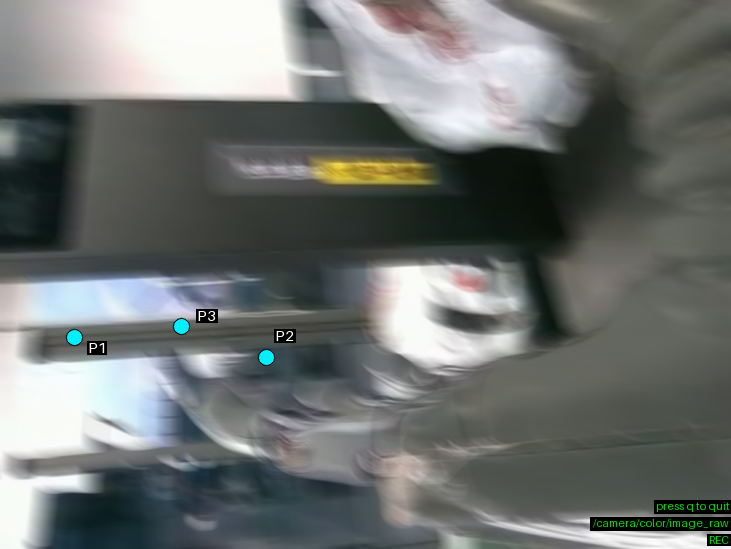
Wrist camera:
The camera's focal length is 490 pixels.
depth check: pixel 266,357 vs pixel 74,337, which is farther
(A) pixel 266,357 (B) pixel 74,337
A
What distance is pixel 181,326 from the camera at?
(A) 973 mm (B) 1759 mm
B
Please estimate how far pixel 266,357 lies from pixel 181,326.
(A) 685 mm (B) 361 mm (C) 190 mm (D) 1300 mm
B
